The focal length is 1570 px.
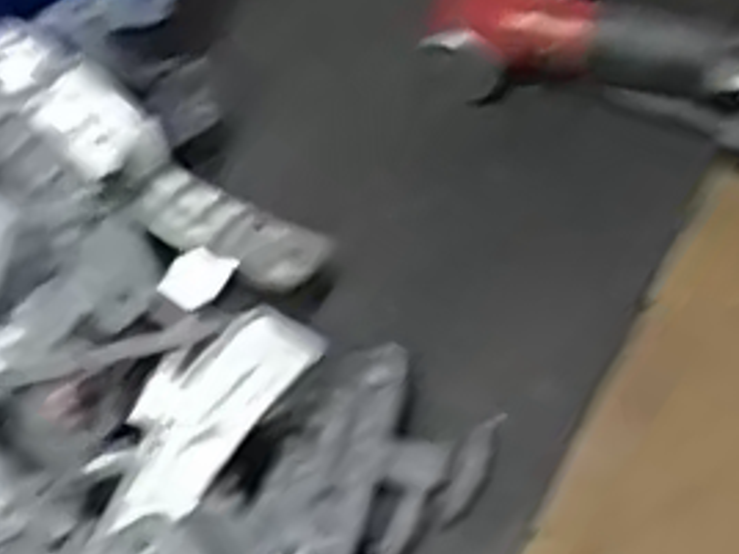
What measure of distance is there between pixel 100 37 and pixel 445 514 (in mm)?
231

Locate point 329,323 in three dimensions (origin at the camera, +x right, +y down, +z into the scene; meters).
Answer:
(-0.017, 0.019, 0.647)

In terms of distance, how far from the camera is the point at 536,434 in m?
0.630

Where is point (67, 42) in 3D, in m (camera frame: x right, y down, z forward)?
(-0.119, -0.092, 0.618)

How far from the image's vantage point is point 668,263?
0.664 metres

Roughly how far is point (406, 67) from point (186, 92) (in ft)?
0.398

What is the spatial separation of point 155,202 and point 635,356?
20.4 cm

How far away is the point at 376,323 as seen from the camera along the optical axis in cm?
64.6

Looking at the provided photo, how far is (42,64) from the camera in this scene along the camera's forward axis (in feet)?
2.011

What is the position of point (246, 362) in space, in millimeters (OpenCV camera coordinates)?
(-43, 30, 545)

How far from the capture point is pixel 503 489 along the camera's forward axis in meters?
0.609

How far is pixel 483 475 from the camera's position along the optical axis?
58.9 centimetres

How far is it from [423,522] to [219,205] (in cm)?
15.7

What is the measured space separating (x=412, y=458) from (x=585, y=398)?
0.082 meters

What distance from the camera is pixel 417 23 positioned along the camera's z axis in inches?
29.24

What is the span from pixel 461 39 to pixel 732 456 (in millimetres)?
232

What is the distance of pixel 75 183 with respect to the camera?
0.598 meters

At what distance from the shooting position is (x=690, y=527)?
23.12 inches
